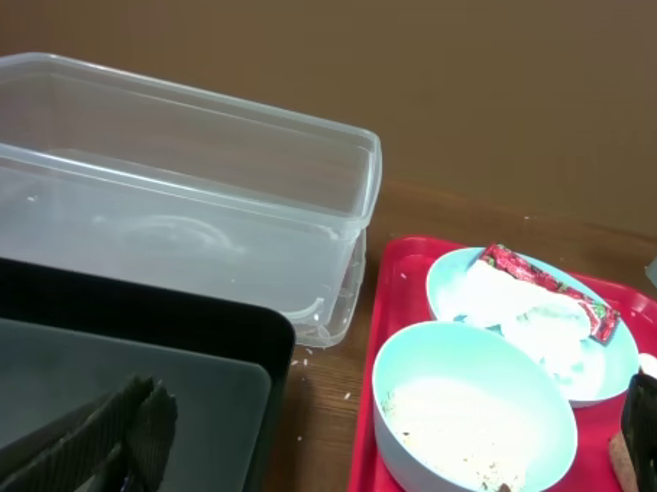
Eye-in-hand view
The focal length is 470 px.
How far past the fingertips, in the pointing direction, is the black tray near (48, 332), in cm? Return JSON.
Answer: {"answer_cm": 15.8}
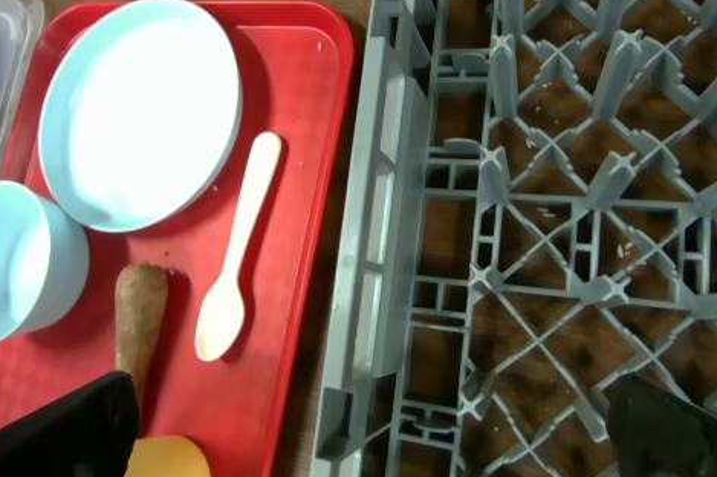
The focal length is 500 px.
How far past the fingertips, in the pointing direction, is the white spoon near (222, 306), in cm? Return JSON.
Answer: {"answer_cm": 20.5}
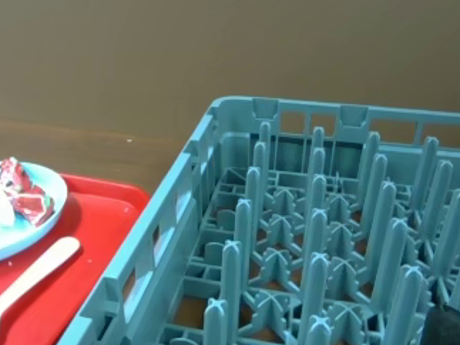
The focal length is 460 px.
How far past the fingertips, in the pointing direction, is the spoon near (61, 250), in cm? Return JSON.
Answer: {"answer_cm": 26.7}
